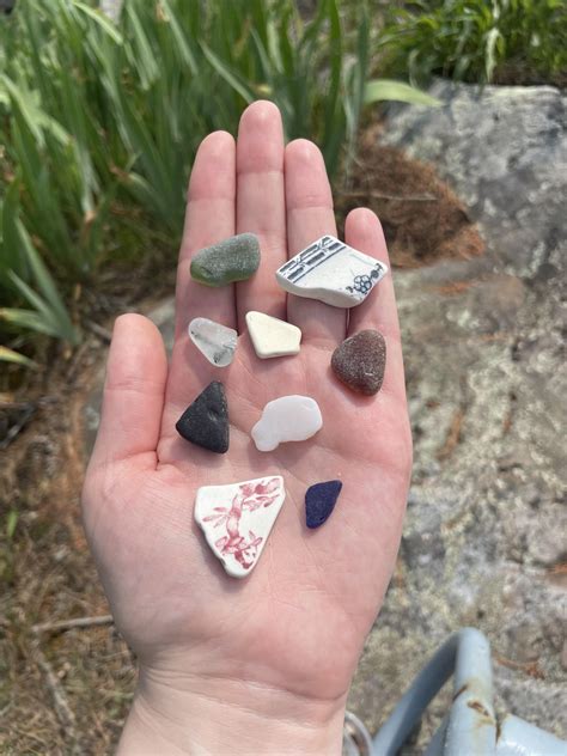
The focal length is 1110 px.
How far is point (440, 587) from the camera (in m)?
0.400
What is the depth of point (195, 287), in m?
0.373
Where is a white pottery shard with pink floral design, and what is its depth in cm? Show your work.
Pixel: (239, 519)
Endpoints: (220, 562), (257, 477)
Apparent span = sqrt((257 - 220)^2 + (562 - 477)^2) = 93 px
True span: about 2.8 cm
Distance from the camera = focal length * true span / apparent span = 1110 * 2.8 / 93 = 33.4 cm
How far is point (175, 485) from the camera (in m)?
0.337
